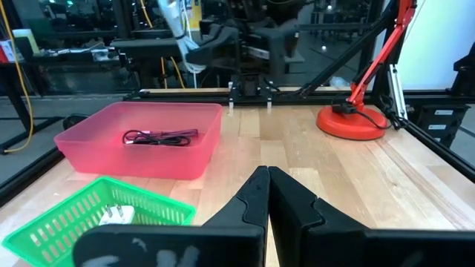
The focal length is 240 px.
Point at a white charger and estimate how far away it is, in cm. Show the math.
Pixel: (119, 214)
Edges: (103, 215), (133, 215)
Size in the image = 133 - 103 = 30 px
Physical size ≈ 3.6 cm
Distance from the camera = focal length * physical size / size in the image = 240 * 3.6 / 30 = 28.8 cm
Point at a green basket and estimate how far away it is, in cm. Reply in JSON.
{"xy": [41, 241], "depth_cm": 25.4}
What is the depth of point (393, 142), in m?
0.486
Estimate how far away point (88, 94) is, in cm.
326.4
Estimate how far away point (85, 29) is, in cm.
300.5
